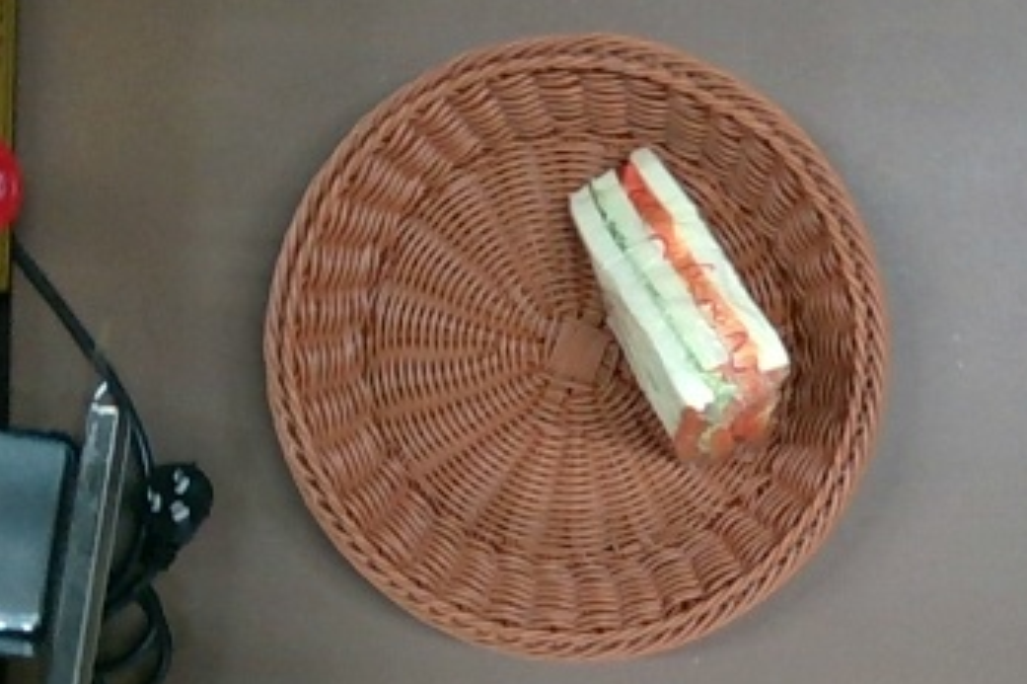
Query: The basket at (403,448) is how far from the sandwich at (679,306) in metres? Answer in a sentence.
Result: They're about 0.175 meters apart.
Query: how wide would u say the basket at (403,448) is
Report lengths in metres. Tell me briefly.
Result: 0.293 meters, roughly.
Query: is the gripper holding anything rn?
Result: nothing visible in its grip
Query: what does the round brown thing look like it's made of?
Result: woven wicker
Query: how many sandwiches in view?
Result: one
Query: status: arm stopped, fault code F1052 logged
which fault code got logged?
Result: F1052
